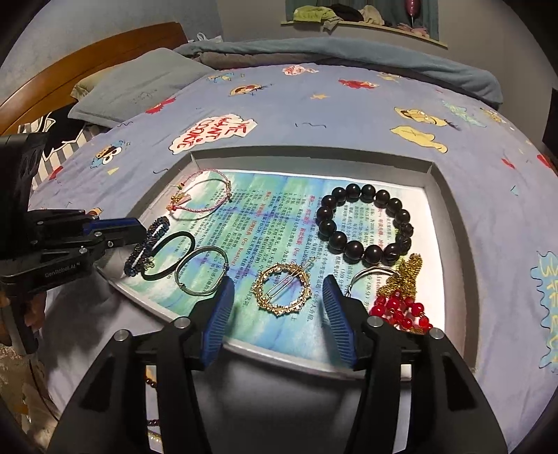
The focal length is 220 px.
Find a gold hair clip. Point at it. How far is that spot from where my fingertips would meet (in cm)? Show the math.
Where the fingertips would meet: at (278, 288), depth: about 12.9 cm
Gold hair clip: at (295, 270), depth: about 15.6 cm
Forward = object depth - fingertip depth = 15.6 - 12.9 = 2.7 cm
Right of the fingertips: about 1.3 cm
Down from the fingertips: about -0.6 cm
Total distance = sqrt(forward^2 + right^2 + down^2) = sqrt(2.7^2 + 1.3^2 + (-0.6)^2) = 3.1 cm
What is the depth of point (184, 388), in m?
0.045
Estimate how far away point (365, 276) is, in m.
0.143
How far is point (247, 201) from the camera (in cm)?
21.5
